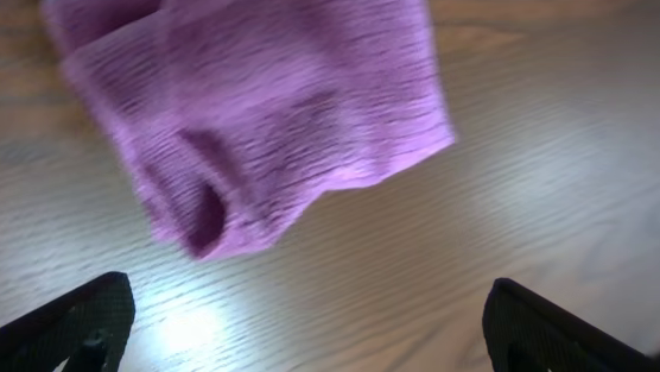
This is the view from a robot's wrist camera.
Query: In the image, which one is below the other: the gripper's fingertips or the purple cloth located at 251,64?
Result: the gripper's fingertips
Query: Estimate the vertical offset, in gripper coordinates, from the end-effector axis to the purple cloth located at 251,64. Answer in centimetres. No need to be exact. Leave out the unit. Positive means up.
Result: 4
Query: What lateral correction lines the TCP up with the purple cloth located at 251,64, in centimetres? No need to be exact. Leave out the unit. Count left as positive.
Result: 2
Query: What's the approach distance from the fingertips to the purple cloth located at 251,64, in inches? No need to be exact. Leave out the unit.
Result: 3
